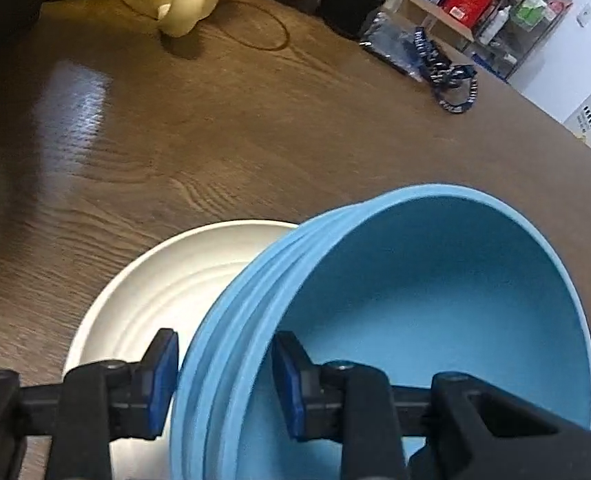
In this photo, of the cream plate at [149, 288] and point [470, 425], the more distant one is the cream plate at [149, 288].
distance from point [146, 176] to the cream plate at [149, 288] is roughly 96 mm
The z-distance from the camera to point [146, 176] is 308 mm.
